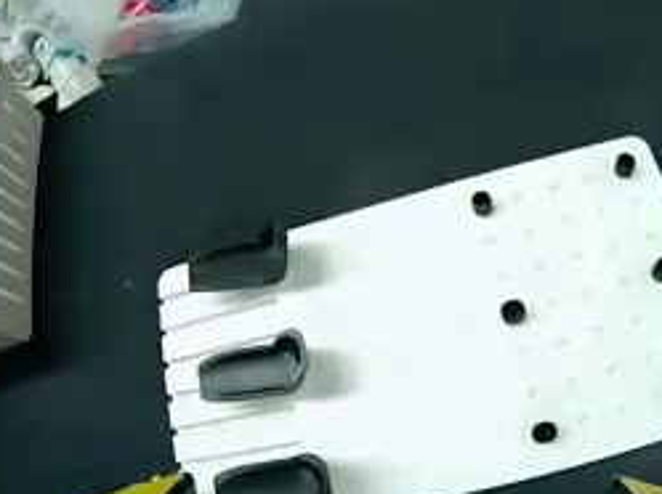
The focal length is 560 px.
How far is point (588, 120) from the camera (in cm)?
30.6
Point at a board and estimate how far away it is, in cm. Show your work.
Location: (445, 333)
Edges: (393, 201), (475, 490)
Size in the image = √((475 - 393)² + (490 - 201)²) = 300 px
Real size ≈ 15.9 cm
Distance from the camera = focal length · real size / size in the image = 560 · 15.9 / 300 = 29.7 cm
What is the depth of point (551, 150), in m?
0.305
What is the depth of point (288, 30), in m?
0.377
